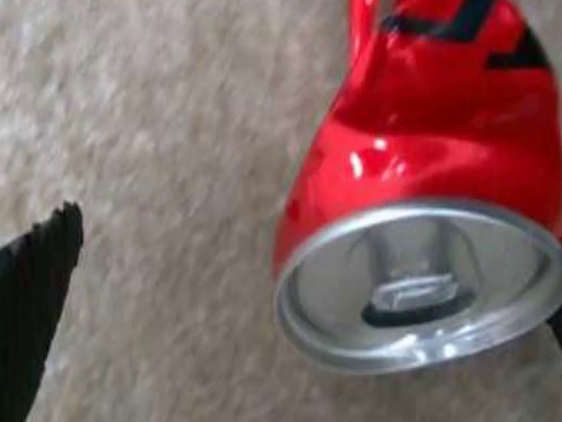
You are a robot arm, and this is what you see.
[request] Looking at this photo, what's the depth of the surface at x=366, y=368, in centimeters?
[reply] 11.6 cm
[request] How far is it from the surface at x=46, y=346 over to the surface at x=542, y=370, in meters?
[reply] 0.111 m
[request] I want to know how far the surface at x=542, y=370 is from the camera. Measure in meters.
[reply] 0.127 m
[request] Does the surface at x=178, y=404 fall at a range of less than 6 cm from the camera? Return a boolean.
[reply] false
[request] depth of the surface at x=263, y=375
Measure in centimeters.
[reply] 12.6 cm
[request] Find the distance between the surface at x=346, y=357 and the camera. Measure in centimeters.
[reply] 11.6 cm
